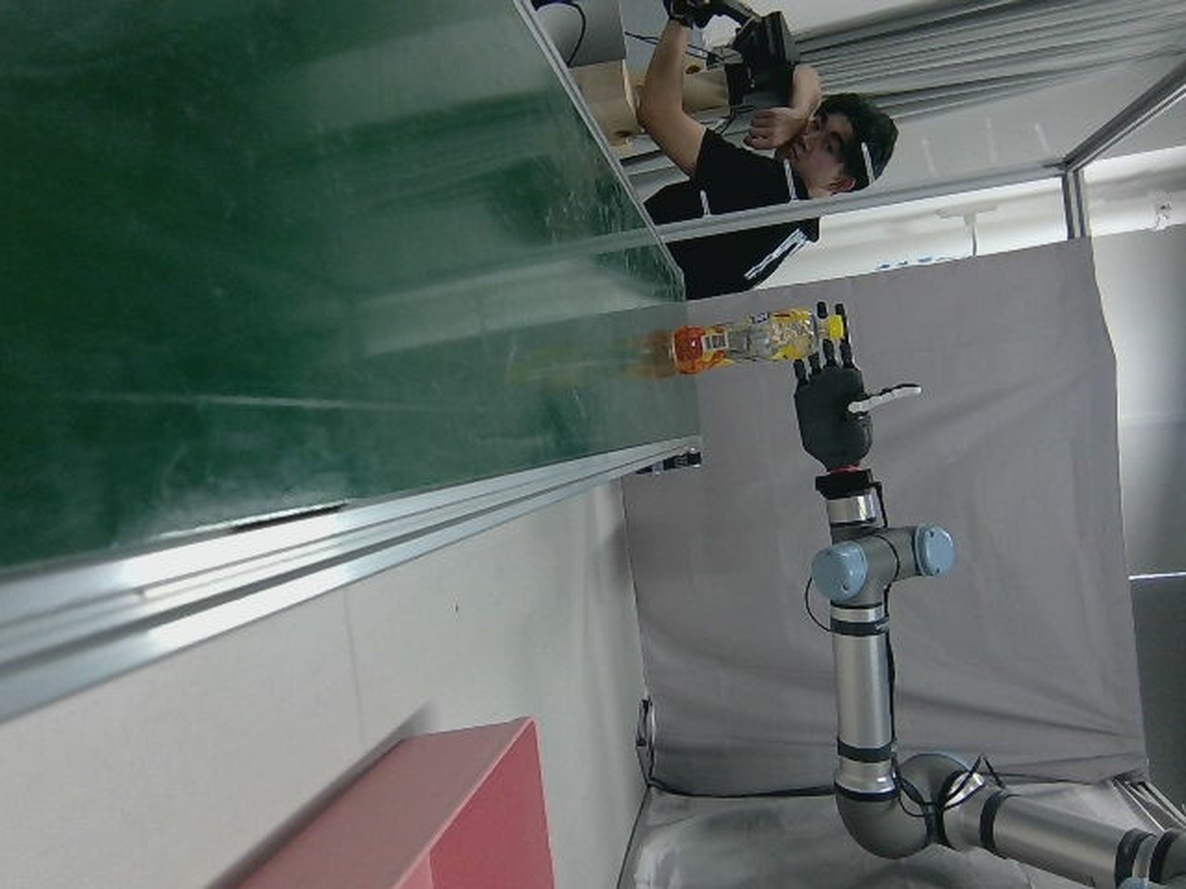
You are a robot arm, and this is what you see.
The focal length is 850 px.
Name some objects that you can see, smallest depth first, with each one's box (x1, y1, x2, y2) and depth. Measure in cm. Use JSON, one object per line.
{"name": "pink box", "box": [241, 719, 554, 889], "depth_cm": 59.8}
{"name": "gray curtain", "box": [623, 241, 1147, 795], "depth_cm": 160.8}

